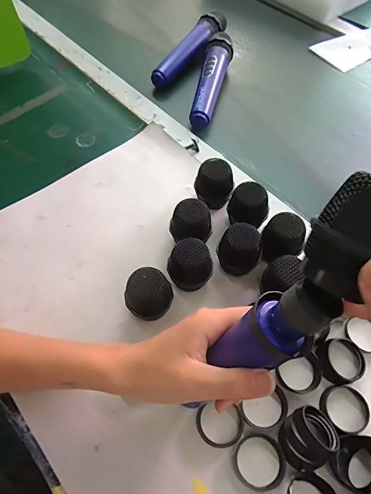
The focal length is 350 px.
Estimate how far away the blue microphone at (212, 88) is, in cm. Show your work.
Edges: (222, 31), (197, 133)
Real span across the view ≈ 16.8 cm
Span in pixels = sqrt((222 - 197)^2 + (133 - 31)^2) = 105 px
Distance = focal length * real span / span in pixels = 350 * 16.8 / 105 = 56.0 cm
